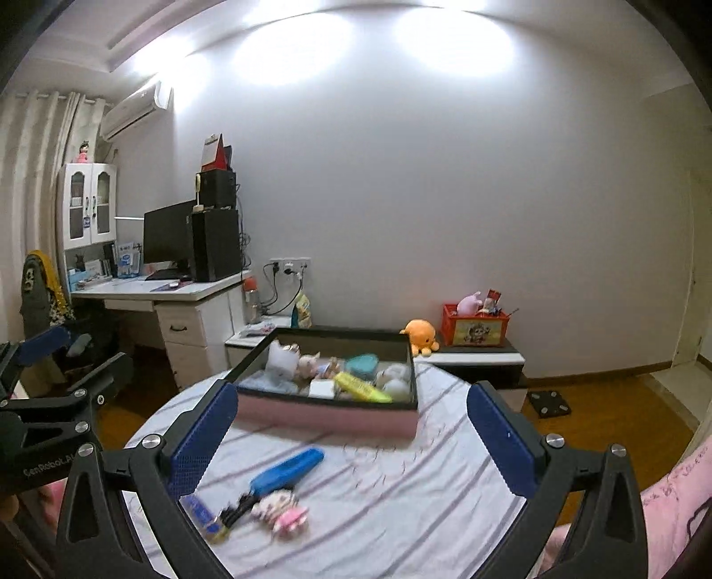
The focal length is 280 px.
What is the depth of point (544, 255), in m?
1.248
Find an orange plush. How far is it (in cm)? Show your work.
Pixel: (421, 332)
Edges: (411, 320), (430, 353)
Size in the image = sqrt((430 - 411)**2 + (353 - 320)**2) = 38 px
Physical size ~ 17.3 cm
Depth = focal length * physical size / size in the image = 280 * 17.3 / 38 = 127.5 cm
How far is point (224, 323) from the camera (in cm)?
125.7
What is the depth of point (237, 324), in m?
1.371
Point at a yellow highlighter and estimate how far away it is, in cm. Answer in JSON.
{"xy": [362, 390], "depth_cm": 36.6}
